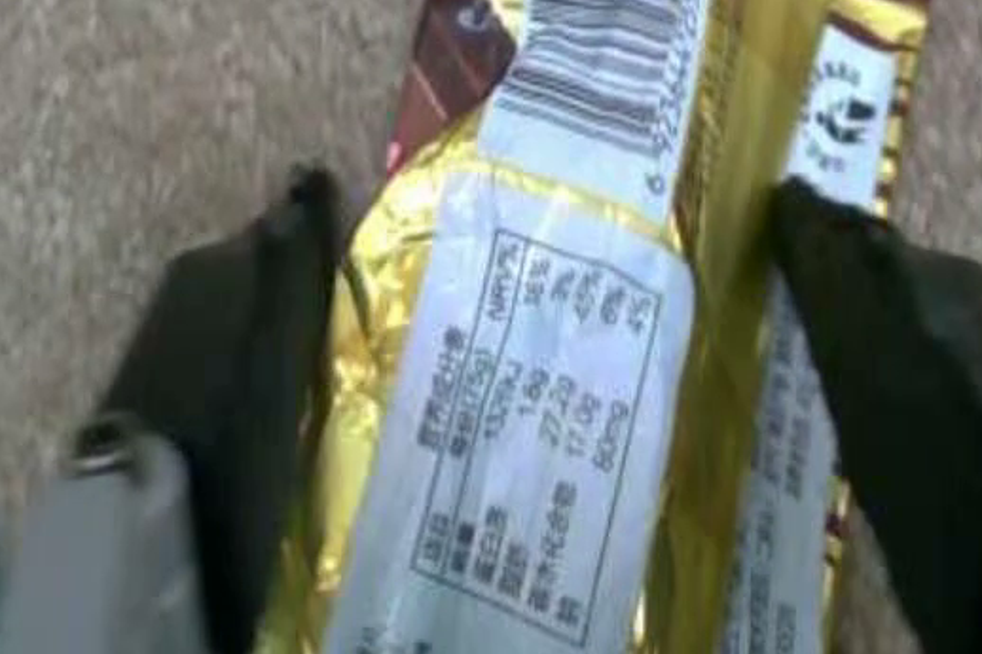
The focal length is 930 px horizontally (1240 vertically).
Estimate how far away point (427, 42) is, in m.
0.124
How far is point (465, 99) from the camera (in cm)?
11.9
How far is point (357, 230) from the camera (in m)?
0.117
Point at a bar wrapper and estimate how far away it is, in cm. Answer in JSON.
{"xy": [493, 649], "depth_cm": 10.3}
